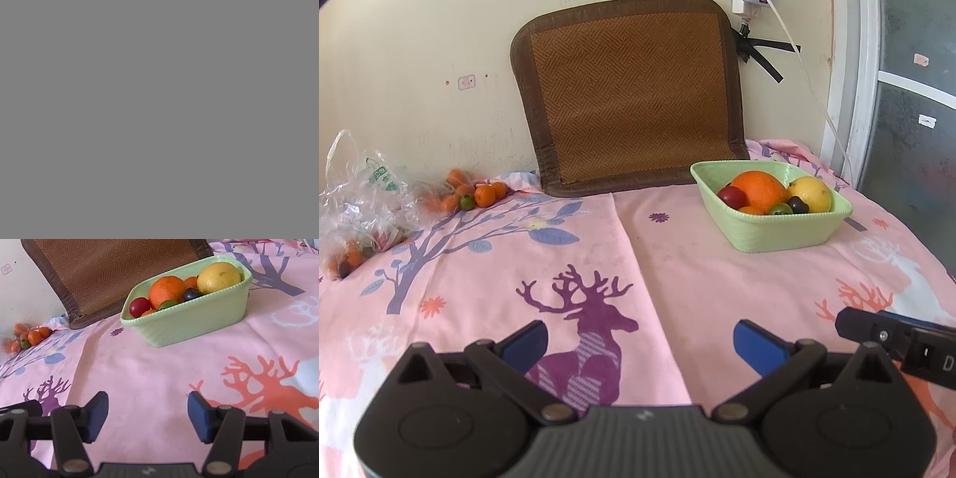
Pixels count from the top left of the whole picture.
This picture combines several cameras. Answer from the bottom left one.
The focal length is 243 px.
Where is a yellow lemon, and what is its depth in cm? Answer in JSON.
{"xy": [219, 277], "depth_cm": 28.2}
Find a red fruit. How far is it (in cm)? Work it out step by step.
Position in the image: (138, 305)
Opposite edges: (130, 313), (148, 300)
Size in the image = √((148 - 130)² + (313 - 300)²) = 22 px
Physical size ≈ 3.1 cm
Depth = focal length · physical size / size in the image = 243 · 3.1 / 22 = 34.2 cm
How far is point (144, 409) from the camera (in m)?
0.231
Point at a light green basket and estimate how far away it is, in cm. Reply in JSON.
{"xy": [195, 322], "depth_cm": 28.2}
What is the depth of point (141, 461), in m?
0.185
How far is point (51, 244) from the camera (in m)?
0.532
